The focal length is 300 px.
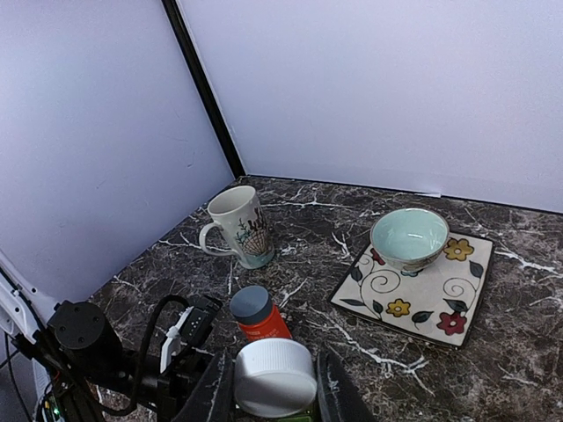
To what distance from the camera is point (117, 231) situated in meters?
0.760

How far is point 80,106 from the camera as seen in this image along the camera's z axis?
633 mm

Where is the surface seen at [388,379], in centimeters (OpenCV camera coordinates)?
(13.9, 20.3, 30.8)

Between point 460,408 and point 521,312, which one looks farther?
point 521,312

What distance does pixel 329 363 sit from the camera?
8.2 centimetres

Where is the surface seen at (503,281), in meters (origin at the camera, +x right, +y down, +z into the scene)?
(0.338, 0.103, 0.345)

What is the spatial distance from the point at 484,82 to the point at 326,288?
0.452 metres

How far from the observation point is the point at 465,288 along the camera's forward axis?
35.5 centimetres

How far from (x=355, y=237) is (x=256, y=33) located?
53.5 centimetres

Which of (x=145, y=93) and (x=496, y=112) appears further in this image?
(x=145, y=93)

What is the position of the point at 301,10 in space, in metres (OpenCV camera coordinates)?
(0.060, -0.431, 0.548)

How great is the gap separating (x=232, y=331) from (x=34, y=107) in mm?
686

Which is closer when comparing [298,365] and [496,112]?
[298,365]

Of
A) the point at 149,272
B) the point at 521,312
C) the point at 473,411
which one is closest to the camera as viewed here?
the point at 473,411

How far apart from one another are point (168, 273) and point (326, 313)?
1.264 ft

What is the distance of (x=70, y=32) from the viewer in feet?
1.844

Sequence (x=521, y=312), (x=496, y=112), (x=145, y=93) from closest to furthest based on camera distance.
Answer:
(x=521, y=312) → (x=496, y=112) → (x=145, y=93)

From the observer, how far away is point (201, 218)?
2.705 ft

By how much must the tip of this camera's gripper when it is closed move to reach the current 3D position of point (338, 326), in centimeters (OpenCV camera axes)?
(9.2, 11.2, 30.9)

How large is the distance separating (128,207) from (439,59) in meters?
0.822

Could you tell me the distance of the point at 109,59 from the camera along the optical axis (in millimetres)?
660

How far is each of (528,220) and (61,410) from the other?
0.917 metres

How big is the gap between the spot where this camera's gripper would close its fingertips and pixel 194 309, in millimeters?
214

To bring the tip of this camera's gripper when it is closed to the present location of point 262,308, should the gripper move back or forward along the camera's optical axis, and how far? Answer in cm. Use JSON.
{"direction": "forward", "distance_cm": 24.3}

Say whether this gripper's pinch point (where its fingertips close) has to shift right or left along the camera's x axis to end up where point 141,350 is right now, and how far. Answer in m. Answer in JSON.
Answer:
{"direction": "left", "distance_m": 0.143}

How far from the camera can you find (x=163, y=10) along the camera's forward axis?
739mm

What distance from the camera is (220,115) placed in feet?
3.034
